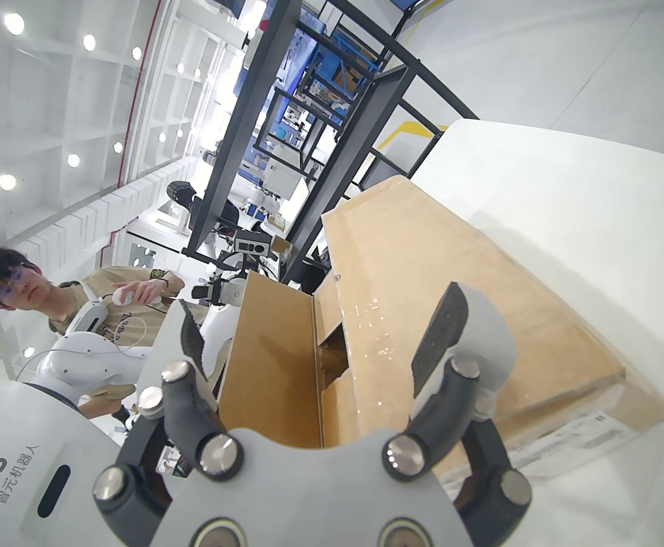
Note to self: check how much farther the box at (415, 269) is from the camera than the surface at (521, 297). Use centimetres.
Approximately 6.1 centimetres.
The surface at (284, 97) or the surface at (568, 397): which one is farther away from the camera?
The farther one is the surface at (284, 97).
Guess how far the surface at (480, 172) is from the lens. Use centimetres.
Approximately 42.4 centimetres.
